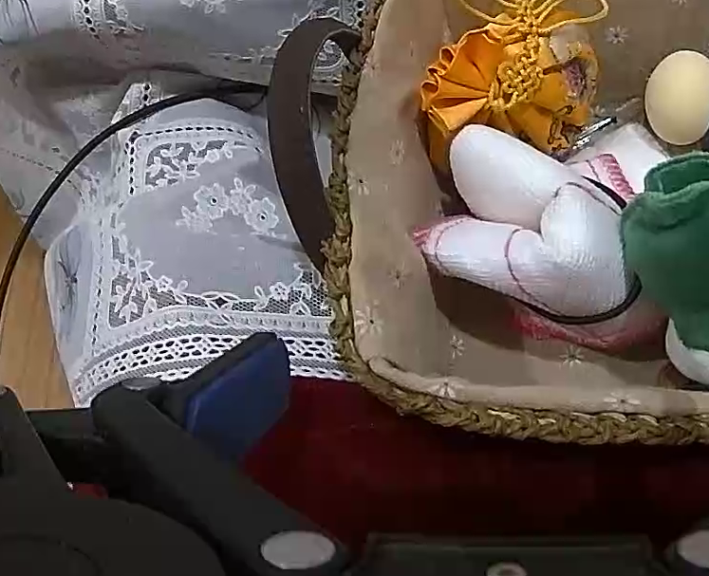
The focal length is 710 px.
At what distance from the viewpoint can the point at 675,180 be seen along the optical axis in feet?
0.707

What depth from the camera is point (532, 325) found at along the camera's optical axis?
0.246m

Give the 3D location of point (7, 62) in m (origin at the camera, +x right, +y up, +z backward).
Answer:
(-0.186, 0.106, -0.324)

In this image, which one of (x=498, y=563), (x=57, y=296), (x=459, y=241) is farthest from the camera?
(x=57, y=296)

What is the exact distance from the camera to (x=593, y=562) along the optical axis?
0.060m

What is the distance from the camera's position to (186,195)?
0.946 ft

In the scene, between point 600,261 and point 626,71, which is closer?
point 600,261

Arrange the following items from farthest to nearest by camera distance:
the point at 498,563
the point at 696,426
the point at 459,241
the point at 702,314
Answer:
1. the point at 459,241
2. the point at 702,314
3. the point at 696,426
4. the point at 498,563

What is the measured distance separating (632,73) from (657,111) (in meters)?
0.040

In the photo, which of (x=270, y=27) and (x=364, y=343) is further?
(x=270, y=27)

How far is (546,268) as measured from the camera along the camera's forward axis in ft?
0.661

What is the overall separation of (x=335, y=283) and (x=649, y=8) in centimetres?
17.8

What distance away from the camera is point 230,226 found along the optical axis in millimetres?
274

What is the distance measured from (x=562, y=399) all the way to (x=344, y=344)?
6.0 centimetres

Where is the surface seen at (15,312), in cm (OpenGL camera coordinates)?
(-49.2, -5.1, -93.9)

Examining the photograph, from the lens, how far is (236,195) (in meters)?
0.289

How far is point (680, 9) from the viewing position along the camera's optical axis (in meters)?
0.253

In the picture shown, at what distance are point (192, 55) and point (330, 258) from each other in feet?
0.528

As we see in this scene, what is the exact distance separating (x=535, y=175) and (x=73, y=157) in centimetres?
28.6

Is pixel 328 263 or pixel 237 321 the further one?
pixel 237 321

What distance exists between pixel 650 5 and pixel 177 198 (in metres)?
0.212

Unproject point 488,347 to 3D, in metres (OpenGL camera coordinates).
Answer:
(0.048, -0.022, -0.254)

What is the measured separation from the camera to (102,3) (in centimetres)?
28.7
